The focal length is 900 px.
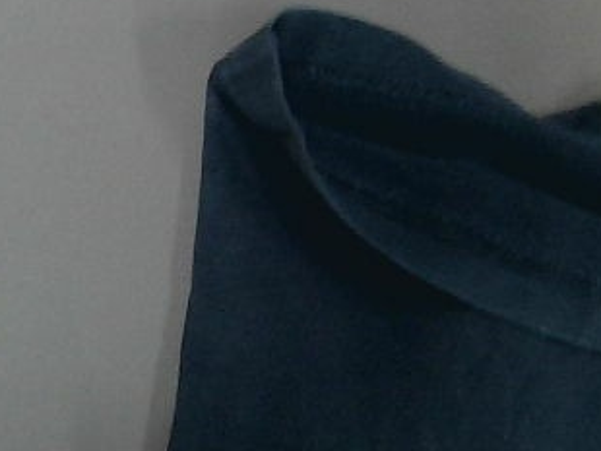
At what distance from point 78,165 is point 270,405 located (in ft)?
0.33

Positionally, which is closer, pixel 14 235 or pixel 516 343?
pixel 14 235

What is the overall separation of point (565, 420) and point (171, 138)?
167 mm

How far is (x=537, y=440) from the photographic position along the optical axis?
31.2 cm

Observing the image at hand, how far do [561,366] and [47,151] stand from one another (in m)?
0.19

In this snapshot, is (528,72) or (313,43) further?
(528,72)

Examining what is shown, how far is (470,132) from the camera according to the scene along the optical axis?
0.32m

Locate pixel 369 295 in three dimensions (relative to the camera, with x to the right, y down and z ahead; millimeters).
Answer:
(23, 24, 307)

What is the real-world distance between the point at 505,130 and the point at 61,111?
0.15 metres

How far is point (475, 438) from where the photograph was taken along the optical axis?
0.31 metres

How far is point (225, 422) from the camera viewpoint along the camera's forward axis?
0.28 metres

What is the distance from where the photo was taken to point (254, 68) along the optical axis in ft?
0.97

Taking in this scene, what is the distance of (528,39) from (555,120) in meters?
0.04

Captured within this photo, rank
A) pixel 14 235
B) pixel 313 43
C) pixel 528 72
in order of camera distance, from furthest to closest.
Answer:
pixel 528 72 > pixel 313 43 > pixel 14 235

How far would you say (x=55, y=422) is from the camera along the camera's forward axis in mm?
268

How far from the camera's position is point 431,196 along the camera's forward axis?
31.3 cm

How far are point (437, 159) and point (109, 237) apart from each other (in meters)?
0.11

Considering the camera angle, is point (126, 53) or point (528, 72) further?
point (528, 72)

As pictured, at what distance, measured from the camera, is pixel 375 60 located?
312 mm

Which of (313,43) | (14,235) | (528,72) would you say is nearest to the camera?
(14,235)

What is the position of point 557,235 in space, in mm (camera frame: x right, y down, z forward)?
(89, 4, 325)

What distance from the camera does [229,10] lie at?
310 millimetres

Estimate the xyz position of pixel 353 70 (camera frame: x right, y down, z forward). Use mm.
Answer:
(17, -51, 308)
